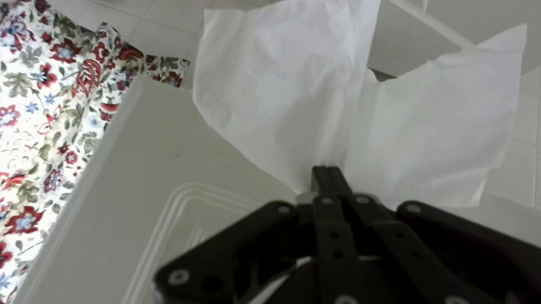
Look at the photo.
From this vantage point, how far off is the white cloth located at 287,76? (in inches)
Around 6.5 inches.
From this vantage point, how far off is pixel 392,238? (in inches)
Around 3.8 inches.
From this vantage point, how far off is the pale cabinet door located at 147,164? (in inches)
Around 7.8 inches.
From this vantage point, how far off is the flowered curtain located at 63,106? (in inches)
Around 19.5 inches.
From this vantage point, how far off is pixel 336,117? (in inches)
Around 6.4 inches.
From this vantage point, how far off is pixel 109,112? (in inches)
Around 20.2 inches.
